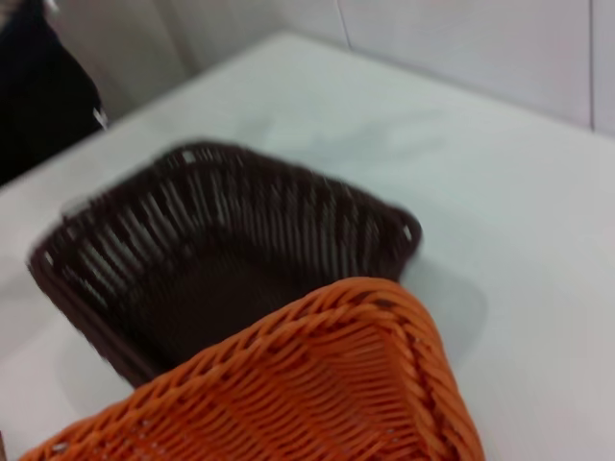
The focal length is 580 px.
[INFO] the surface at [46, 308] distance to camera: 59.4 centimeters
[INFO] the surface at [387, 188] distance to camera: 60.7 centimeters
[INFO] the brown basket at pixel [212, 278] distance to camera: 55.4 centimeters
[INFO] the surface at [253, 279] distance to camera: 53.7 centimeters
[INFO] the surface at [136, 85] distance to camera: 148.0 centimeters
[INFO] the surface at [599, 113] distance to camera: 57.0 centimeters
